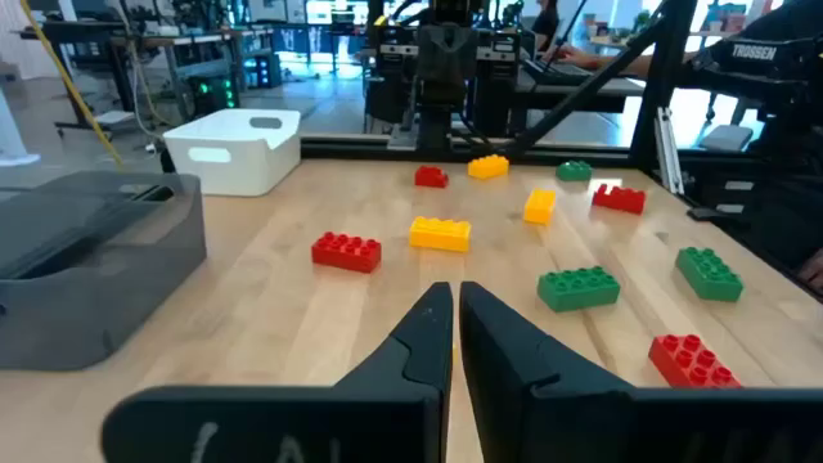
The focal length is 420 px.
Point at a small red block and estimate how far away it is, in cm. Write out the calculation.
Position in the image: (350, 252)
Opposite edges: (313, 246), (380, 258)
Span in the image = √((380 - 313)² + (258 - 246)²) = 68 px
True span ≈ 6.8 cm
Distance from the camera = focal length · true span / span in the image = 420 · 6.8 / 68 = 42.0 cm
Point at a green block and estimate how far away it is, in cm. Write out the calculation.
Position in the image: (572, 290)
Opposite edges: (539, 294), (617, 283)
Span in the image = √((617 - 539)² + (294 - 283)²) = 79 px
True span ≈ 6.9 cm
Distance from the camera = focal length · true span / span in the image = 420 · 6.9 / 79 = 36.7 cm
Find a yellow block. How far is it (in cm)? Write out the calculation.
Position in the image: (435, 233)
Opposite edges: (409, 231), (468, 237)
Span in the image = √((468 - 409)² + (237 - 231)²) = 59 px
True span ≈ 6.3 cm
Distance from the camera = focal length · true span / span in the image = 420 · 6.3 / 59 = 44.8 cm
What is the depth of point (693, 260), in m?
0.404
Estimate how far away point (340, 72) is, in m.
4.450
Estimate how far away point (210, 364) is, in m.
0.296
